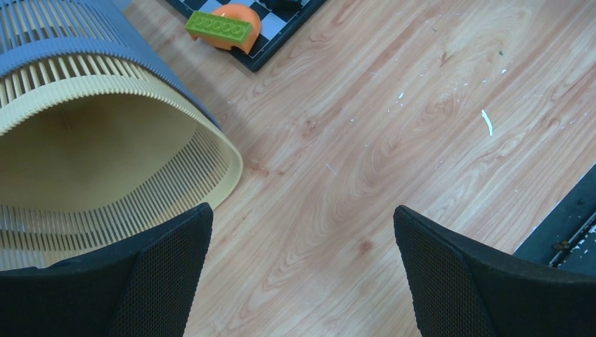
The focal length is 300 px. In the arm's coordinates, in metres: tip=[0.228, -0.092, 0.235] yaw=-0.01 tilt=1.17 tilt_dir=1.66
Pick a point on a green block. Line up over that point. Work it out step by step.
Green block: at (214, 26)
Spot straight below the gripper: (347, 241)
Error right in the image ≈ -0.173 m
Error up in the image ≈ 0.287 m
Image right, in the arm's axes = (cos(yaw), sin(yaw)) = (cos(-0.01), sin(-0.01)) = (1.000, -0.010)
Image up, in the arm's axes = (-sin(yaw), cos(yaw)) = (0.010, 1.000)
Move = error right × image right + error up × image up = -0.173 × (1.000, -0.010) + 0.287 × (0.010, 1.000) = (-0.170, 0.289) m
Target = tip + move = (0.228, -0.092) + (-0.170, 0.289) = (0.058, 0.197) m
Length of the move = √((-0.170)² + 0.289²) = 0.335 m
Lined up before moving (within 0.02 m)? 0.335 ≥ 0.02, so no
